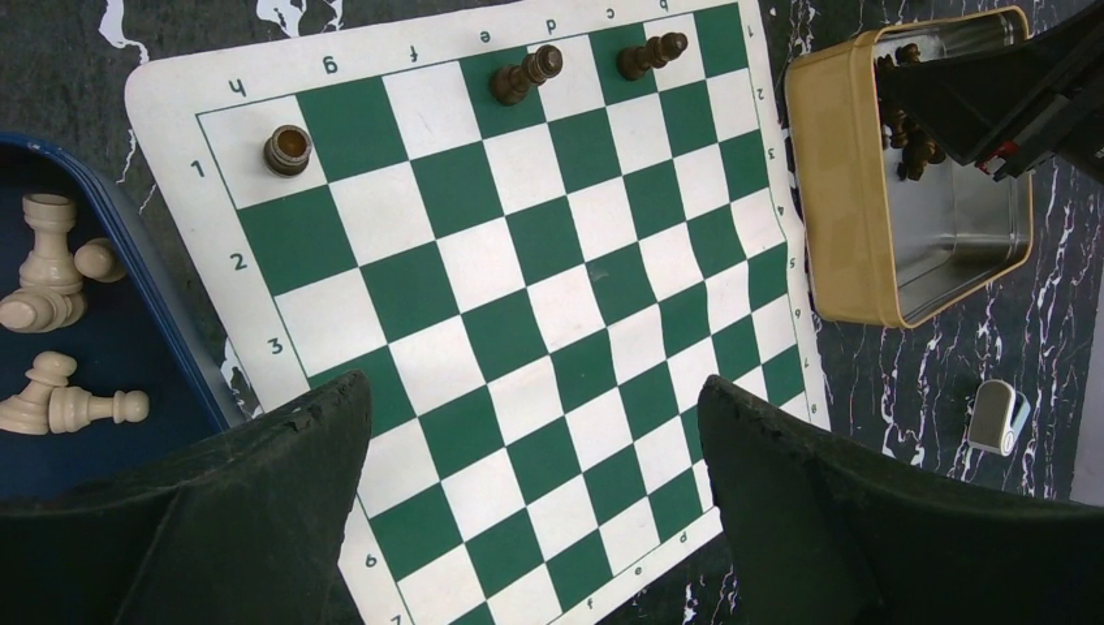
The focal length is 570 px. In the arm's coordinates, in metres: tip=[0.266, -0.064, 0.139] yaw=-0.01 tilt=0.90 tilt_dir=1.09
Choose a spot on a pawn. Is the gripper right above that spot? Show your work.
Pawn: at (78, 409)
Where the gripper would land: (403, 332)
Error right in the picture ≈ -0.117 m
Error up in the picture ≈ -0.018 m
Picture right, in the arm's axes = (cos(yaw), sin(yaw)) = (cos(-0.01), sin(-0.01)) = (1.000, -0.010)
Picture up, in the arm's axes = (-sin(yaw), cos(yaw)) = (0.010, 1.000)
Move = error right * picture right + error up * picture up = -0.117 * (1.000, -0.010) + (-0.018) * (0.010, 1.000) = (-0.117, -0.017) m
New position = tip + move = (0.266, -0.064) + (-0.117, -0.017) = (0.149, -0.081) m
Length of the move = sqrt((-0.117)^2 + (-0.017)^2) = 0.118 m
Lined up (within 0.02 m)? 0.118 >= 0.02, so no
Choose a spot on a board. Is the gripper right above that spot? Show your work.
Board: at (530, 257)
Where the gripper would land: (403, 332)
Error right in the picture ≈ 0.066 m
Error up in the picture ≈ 0.034 m
Picture right, in the arm's axes = (cos(yaw), sin(yaw)) = (cos(-0.01), sin(-0.01)) = (1.000, -0.010)
Picture up, in the arm's axes = (-sin(yaw), cos(yaw)) = (0.010, 1.000)
Move = error right * picture right + error up * picture up = 0.066 * (1.000, -0.010) + 0.034 * (0.010, 1.000) = (0.066, 0.033) m
New position = tip + move = (0.266, -0.064) + (0.066, 0.033) = (0.332, -0.031) m
Length of the move = sqrt(0.066^2 + 0.033^2) = 0.074 m
Lined up (within 0.02 m)? 0.074 >= 0.02, so no
